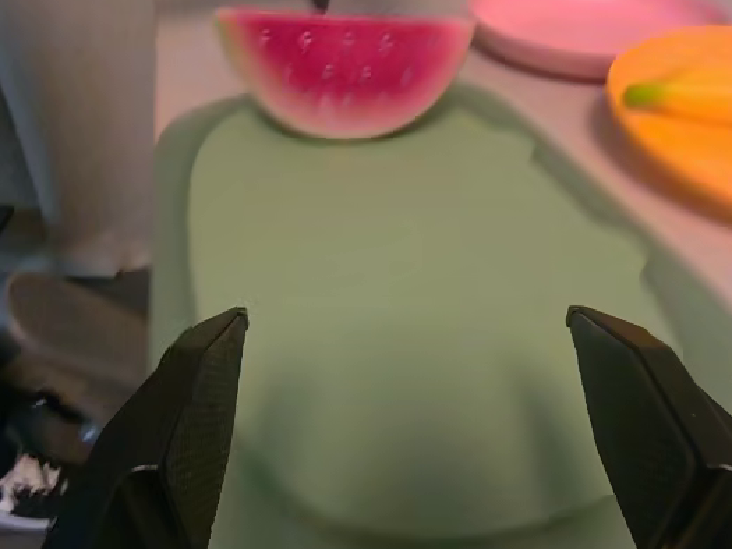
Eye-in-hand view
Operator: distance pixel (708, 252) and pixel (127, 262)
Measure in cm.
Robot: Close to 118.4 cm.
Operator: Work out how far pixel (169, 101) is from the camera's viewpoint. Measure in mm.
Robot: 337 mm.
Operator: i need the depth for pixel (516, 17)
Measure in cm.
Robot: 41.9 cm, roughly.
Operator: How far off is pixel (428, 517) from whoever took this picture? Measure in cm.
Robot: 14.5 cm, roughly.
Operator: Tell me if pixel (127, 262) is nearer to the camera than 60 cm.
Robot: no
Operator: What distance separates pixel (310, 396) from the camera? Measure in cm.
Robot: Roughly 17.4 cm.
